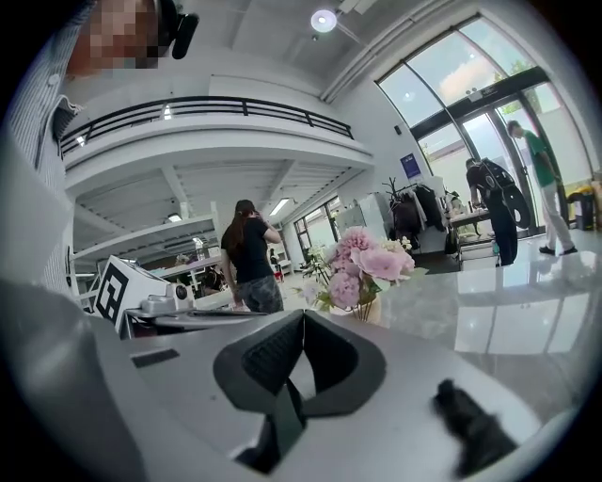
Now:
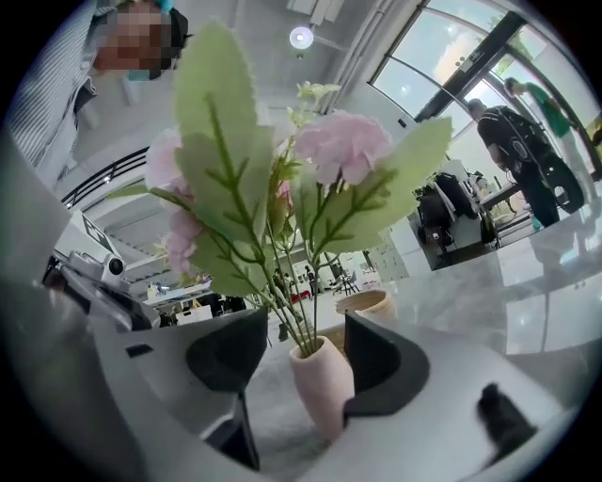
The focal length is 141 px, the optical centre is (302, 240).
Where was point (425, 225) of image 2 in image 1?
[397, 228]
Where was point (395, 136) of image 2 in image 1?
[388, 142]
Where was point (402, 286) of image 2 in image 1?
hidden
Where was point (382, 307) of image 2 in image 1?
[374, 302]
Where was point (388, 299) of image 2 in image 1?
[377, 298]
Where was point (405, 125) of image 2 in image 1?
[400, 133]
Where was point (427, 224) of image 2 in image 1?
[399, 228]
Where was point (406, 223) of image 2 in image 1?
[380, 222]
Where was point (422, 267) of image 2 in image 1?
hidden
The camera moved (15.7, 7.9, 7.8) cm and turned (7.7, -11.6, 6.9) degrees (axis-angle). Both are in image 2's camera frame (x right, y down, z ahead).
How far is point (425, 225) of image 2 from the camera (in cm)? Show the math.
Same point in image 1: (397, 228)
Lens distortion: too large to triangulate
Depth ≈ 185.2 cm
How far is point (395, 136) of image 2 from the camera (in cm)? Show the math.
Same point in image 1: (388, 142)
Lens distortion: too large to triangulate
Depth ≈ 231.7 cm
